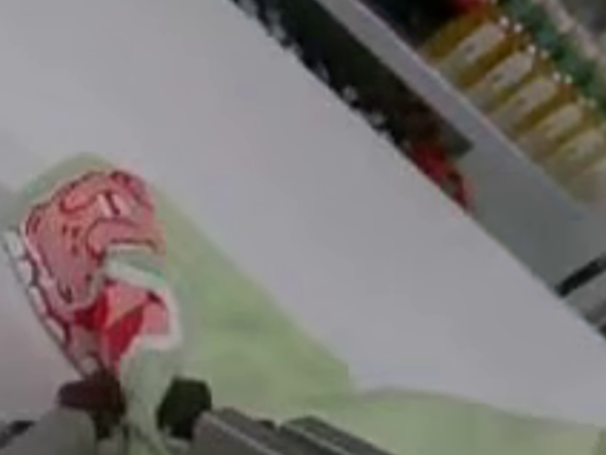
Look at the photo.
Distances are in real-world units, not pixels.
distance from pixel (15, 161) to pixel (475, 41) is roughly 1.292 metres
distance from pixel (524, 93) to pixel (170, 115) is roughly 1.260 metres
distance from pixel (507, 84) to pixel (92, 107) is roughly 1.289 metres
The range from the camera to pixel (15, 161) is 0.268 metres.
Along the camera's viewing axis, pixel (475, 41) is 1.490 metres out.
The estimated depth of pixel (12, 75) from the camera is 0.296 metres.
